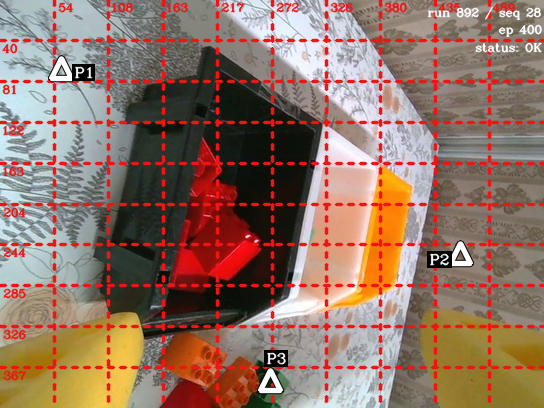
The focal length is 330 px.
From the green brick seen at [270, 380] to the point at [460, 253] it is 61.7 centimetres.
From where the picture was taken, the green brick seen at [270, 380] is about 34.5 centimetres away.
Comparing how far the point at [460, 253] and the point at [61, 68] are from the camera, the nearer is the point at [61, 68].
